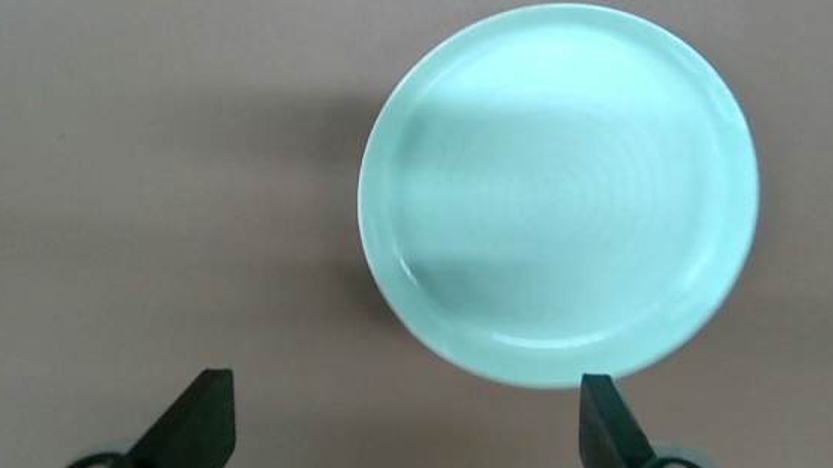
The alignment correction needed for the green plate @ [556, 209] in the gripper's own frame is 6.5 cm right and 2.8 cm up.
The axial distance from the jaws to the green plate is 12.9 cm.
